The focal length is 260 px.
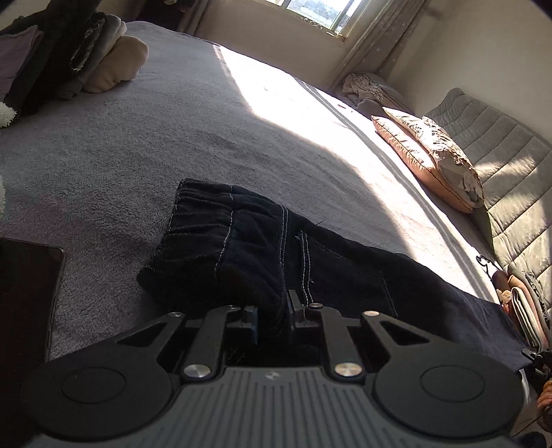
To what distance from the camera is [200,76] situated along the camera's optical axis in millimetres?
603

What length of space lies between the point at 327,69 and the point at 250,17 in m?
0.918

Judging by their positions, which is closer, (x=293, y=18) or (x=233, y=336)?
(x=233, y=336)

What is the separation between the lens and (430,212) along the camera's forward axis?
67.7 cm

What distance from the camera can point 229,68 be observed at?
84.0 cm

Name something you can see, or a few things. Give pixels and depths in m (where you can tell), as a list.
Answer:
- quilted headboard [500, 165]
- dark flat slab [24, 293]
- grey bedspread [138, 144]: 0.281 m

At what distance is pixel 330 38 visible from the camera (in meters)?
1.917

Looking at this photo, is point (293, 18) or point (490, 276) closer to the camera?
point (490, 276)

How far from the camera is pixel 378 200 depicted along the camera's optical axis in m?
0.528

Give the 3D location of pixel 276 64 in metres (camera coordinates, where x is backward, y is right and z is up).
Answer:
(-2.101, 0.043, 1.637)

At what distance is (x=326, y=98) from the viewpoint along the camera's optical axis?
4.368 feet

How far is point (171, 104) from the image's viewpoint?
0.400 metres

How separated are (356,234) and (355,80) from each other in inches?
87.96

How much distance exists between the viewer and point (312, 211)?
36.3 centimetres

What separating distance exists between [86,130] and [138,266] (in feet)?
0.742

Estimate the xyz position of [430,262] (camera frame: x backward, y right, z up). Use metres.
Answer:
(-0.448, 0.322, -0.060)

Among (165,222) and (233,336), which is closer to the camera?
(233,336)

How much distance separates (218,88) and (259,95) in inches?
6.15
